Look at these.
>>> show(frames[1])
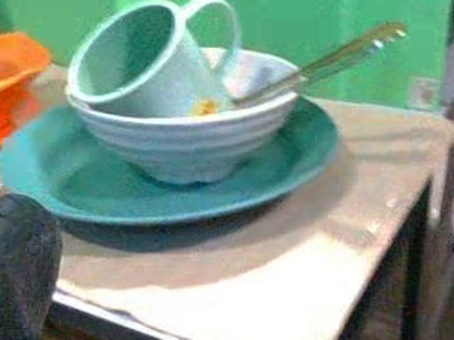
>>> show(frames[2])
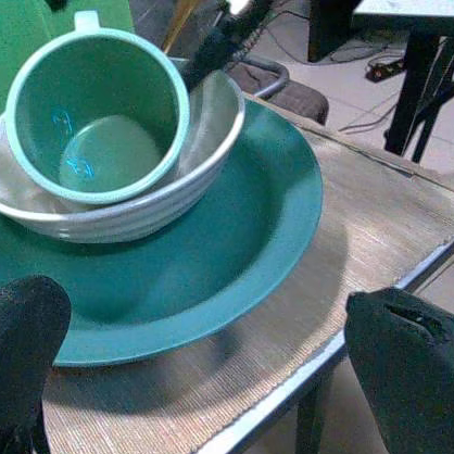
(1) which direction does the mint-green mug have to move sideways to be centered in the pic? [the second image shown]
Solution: Right.
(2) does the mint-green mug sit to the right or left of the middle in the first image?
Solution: Left.
